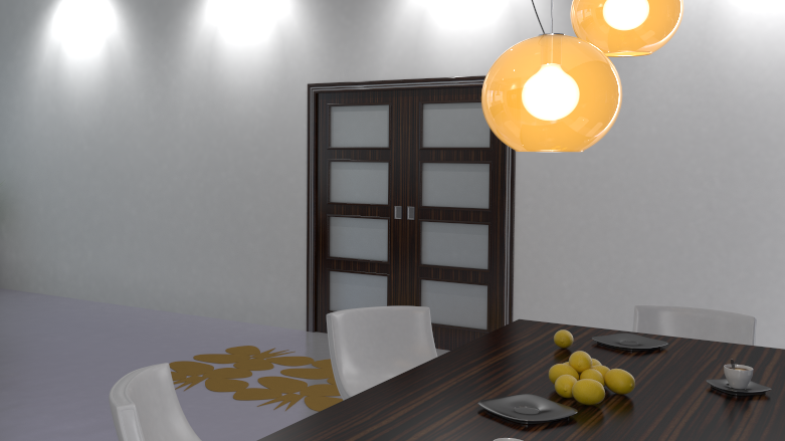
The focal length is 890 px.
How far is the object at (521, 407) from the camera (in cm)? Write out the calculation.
Endpoints: (484, 409), (575, 409)
Physical size ≈ 26.1 cm
Size in the image = 575 − 484 = 91 px
Depth = focal length × physical size / size in the image = 890 × 26.1 / 91 = 255.3 cm
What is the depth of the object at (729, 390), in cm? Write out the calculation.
Endpoints: (707, 382), (770, 389)
Physical size ≈ 19.9 cm
Size in the image = √((770 − 707)² + (389 − 382)²) = 63 px
Depth = focal length × physical size / size in the image = 890 × 19.9 / 63 = 281.1 cm
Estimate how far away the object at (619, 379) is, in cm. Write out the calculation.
Endpoints: (605, 381), (635, 381)
Physical size ≈ 9.1 cm
Size in the image = 635 − 605 = 30 px
Depth = focal length × physical size / size in the image = 890 × 9.1 / 30 = 270.0 cm
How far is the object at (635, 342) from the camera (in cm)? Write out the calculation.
Endpoints: (595, 336), (663, 347)
Physical size ≈ 26.5 cm
Size in the image = √((663 − 595)² + (347 − 336)²) = 69 px
Depth = focal length × physical size / size in the image = 890 × 26.5 / 69 = 341.8 cm
